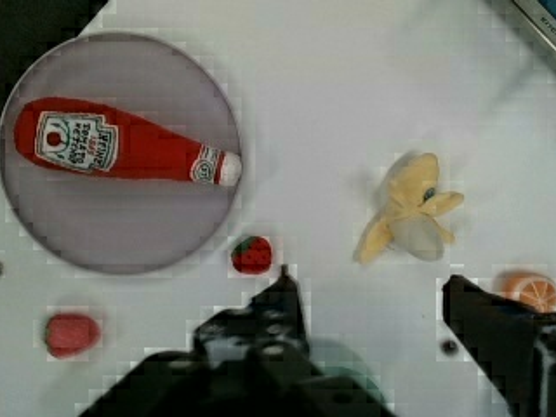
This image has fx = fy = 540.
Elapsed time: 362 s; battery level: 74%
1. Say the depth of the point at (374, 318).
Approx. 0.561 meters
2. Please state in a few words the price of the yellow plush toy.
Cannot be determined from the photo.
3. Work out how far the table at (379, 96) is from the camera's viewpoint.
Approx. 0.566 meters
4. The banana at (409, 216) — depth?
Approx. 0.550 meters
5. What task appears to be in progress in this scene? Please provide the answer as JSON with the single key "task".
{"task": "picking up or sorting toy food items on a table with a gripper"}
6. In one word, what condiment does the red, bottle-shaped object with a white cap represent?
Ketchup
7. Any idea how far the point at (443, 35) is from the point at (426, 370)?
Approx. 0.351 meters
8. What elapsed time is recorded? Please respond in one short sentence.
The recorded elapsed time is 362 s.
